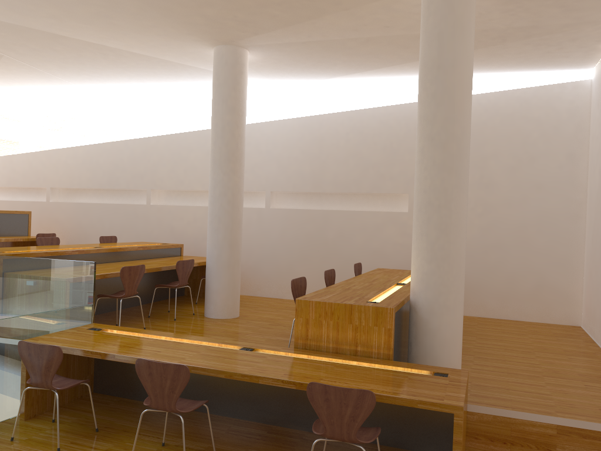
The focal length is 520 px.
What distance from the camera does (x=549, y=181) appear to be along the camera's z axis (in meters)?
6.72

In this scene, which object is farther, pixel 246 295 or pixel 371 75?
pixel 246 295

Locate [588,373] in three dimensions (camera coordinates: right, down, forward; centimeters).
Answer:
(246, 126, 444)

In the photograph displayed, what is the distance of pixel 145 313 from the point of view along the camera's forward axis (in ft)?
21.0

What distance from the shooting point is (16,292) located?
4.87m

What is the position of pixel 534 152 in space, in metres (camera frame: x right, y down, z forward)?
(3.05, -0.95, 6.78)

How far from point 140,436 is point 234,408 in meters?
0.74

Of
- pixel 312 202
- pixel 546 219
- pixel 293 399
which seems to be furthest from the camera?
pixel 312 202

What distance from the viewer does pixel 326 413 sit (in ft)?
9.40

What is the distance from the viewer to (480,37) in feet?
17.9

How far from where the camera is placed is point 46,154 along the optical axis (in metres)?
9.58

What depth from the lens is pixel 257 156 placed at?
8129 mm

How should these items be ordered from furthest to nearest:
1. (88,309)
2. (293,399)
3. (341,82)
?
(341,82), (88,309), (293,399)

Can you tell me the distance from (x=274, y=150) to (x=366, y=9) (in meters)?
3.45

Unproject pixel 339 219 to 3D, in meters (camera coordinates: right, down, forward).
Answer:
(0.58, -0.08, 7.67)

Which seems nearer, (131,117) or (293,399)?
(293,399)

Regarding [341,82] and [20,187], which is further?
[20,187]

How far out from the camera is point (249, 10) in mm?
5087

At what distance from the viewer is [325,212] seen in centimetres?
775

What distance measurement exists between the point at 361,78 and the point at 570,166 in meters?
2.97

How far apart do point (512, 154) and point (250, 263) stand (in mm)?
4099

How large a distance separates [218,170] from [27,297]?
2463 millimetres

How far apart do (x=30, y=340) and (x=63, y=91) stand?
6.23 m
